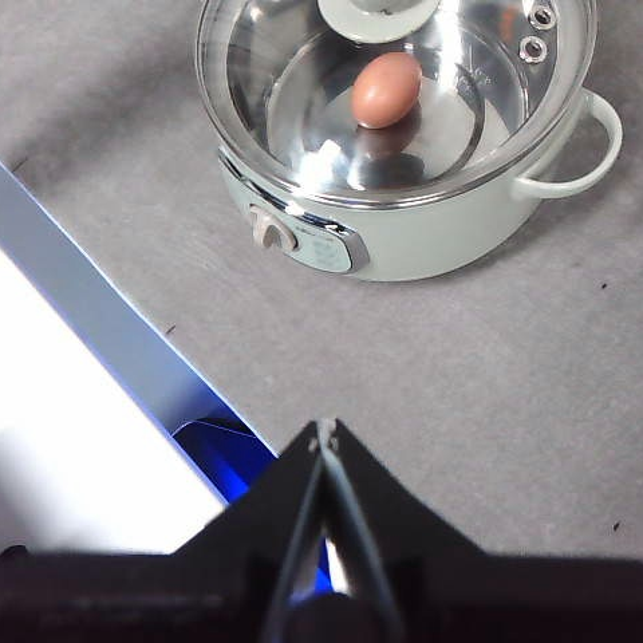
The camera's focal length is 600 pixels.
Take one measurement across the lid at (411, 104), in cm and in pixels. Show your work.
True size ≈ 21.2 cm
Edges: (206, 104), (567, 104)
Size in pixels = 567 − 206 = 361 px
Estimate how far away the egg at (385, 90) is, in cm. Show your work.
True size ≈ 4.7 cm
Edges: (352, 90), (419, 90)
Size in pixels = 419 − 352 = 67 px
Depth = focal length × true size / size in pixels = 600 × 4.7 / 67 = 42.1 cm
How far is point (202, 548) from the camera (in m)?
0.079
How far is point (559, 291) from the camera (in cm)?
44.4
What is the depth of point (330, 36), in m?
0.468
